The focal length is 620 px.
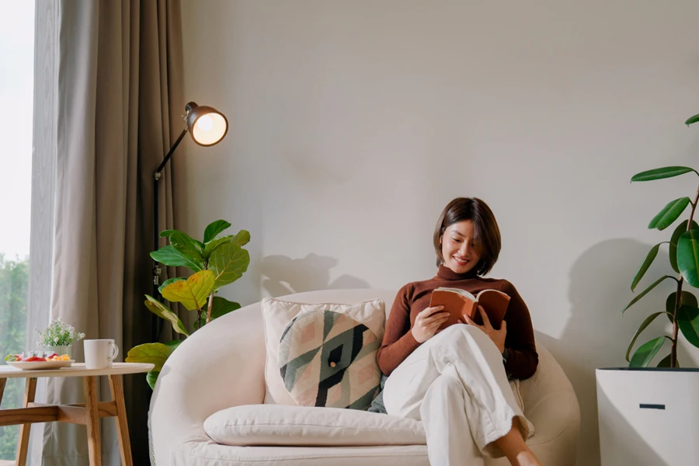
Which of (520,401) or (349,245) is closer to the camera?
(520,401)

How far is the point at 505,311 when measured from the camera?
1.83 metres

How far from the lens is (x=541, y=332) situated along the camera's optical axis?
225 cm

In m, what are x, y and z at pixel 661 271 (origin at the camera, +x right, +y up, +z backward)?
(1.05, -0.13, -2.10)

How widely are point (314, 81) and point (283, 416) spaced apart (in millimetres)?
1636

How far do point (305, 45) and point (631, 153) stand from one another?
141cm

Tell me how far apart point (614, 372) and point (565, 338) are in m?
0.61

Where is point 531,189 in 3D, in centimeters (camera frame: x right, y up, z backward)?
(67, 16, -230)

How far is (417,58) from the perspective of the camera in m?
2.54

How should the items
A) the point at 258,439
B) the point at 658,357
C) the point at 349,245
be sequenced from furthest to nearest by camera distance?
the point at 349,245 > the point at 658,357 > the point at 258,439

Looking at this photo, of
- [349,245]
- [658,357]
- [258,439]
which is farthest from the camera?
[349,245]

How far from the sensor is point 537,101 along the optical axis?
7.65ft

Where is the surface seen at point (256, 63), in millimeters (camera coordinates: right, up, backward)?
(-420, 767, -2816)

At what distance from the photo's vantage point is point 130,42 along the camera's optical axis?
262cm

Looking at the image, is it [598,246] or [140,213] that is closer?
[598,246]

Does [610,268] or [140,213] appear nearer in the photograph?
[610,268]

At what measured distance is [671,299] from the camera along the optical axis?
2.01m

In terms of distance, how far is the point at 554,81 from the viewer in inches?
91.0

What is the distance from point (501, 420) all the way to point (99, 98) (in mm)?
1908

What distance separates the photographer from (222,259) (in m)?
2.40

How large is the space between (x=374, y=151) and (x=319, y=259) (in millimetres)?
504

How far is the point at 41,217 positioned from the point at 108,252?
0.27 meters

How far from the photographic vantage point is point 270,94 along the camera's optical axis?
9.10ft
